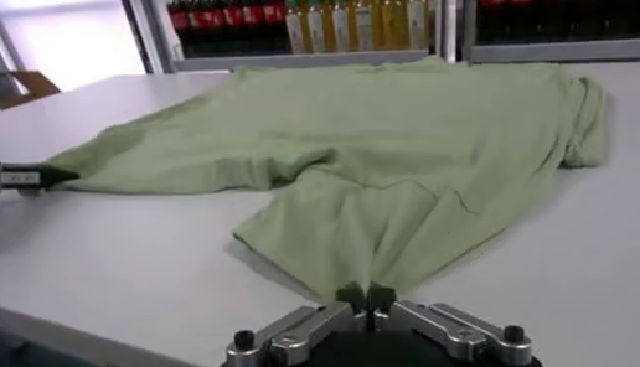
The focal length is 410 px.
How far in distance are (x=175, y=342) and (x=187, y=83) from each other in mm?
648

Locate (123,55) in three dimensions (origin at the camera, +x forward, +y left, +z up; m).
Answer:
(2.467, 1.107, 0.723)

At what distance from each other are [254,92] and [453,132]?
1.142 feet

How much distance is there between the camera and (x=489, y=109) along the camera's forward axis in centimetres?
44.9

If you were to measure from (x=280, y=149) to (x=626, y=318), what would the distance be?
0.317 meters

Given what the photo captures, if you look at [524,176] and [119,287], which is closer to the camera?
[119,287]

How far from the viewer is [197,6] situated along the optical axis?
1343 mm

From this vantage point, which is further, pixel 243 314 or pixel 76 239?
pixel 76 239

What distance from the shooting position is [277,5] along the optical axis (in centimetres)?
123.8

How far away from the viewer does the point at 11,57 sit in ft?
9.349

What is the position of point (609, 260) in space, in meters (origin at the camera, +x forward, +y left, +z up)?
(0.235, -0.178, -0.047)

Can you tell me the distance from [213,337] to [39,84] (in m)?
3.042

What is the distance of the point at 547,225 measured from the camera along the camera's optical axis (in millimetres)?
274

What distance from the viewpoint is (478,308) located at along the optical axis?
0.726 feet

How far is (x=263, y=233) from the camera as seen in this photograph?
0.285m

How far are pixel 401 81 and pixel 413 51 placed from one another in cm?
56.0

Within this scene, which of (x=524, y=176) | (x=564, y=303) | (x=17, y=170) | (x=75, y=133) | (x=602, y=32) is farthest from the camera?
(x=602, y=32)

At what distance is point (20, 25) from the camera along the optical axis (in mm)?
2684

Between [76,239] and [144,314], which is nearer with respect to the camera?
[144,314]

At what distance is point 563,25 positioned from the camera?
955 millimetres

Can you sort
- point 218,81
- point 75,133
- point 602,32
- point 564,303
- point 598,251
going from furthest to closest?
1. point 602,32
2. point 218,81
3. point 75,133
4. point 598,251
5. point 564,303

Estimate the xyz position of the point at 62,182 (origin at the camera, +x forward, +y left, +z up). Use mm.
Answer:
(441, 261, 0)

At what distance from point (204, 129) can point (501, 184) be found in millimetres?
371
